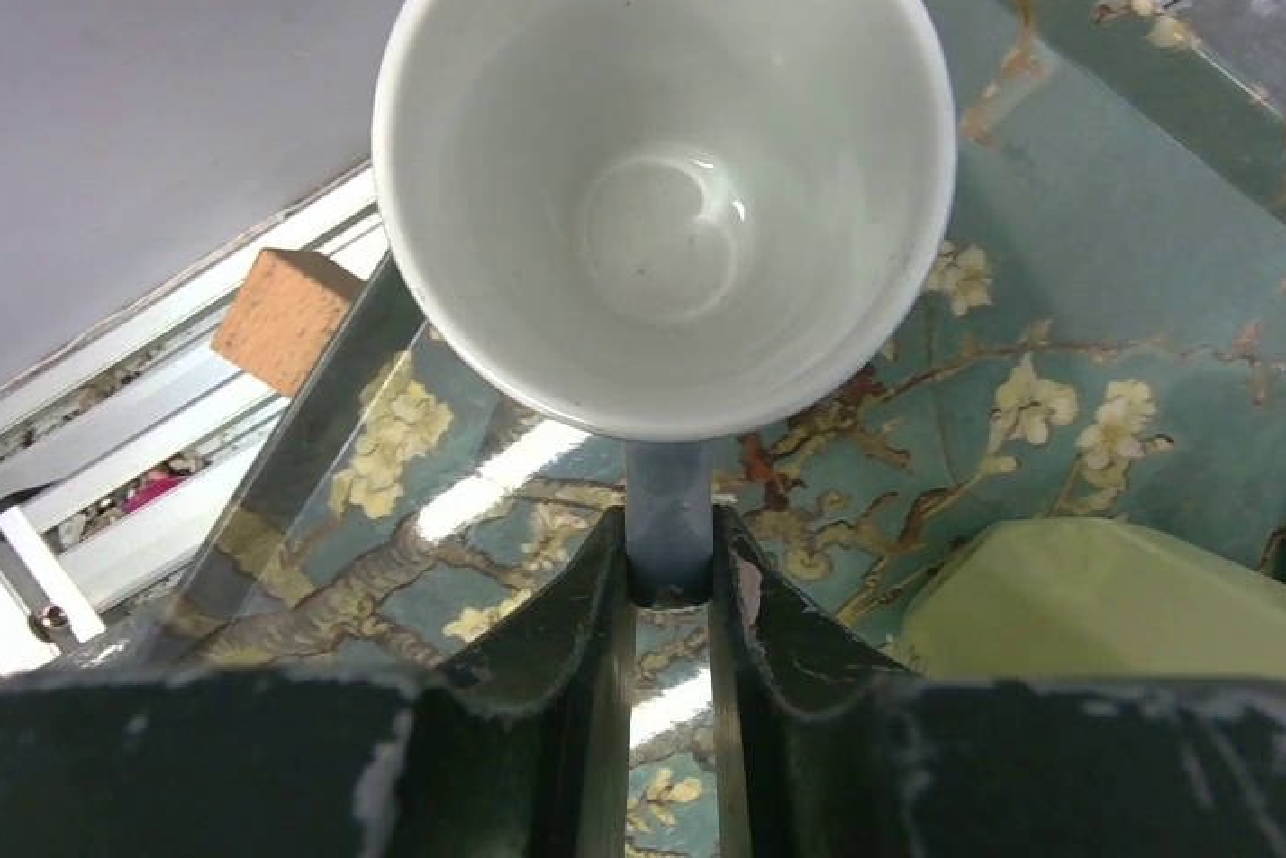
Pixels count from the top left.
the wooden block width ... 1.0 inches.
the cream mug depth (from camera) ... 5.3 inches.
